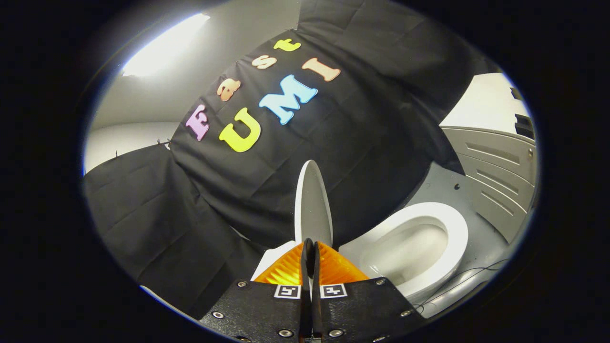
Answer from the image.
Is point column 405, row 169 out past 0.5 m from the camera? Yes or no?
Answer: yes
Is the uncovered bowl at column 410, row 252 out past 0.2 m from the camera? Yes or no?
Answer: yes
Is the grey floor at column 438, row 186 out past 0.6 m from the camera? Yes or no?
Answer: yes
Is point column 231, row 188 out past 2.1 m from the camera? Yes or no?
Answer: no
Is point column 417, row 143 out past 2 m from the camera? Yes or no?
Answer: no
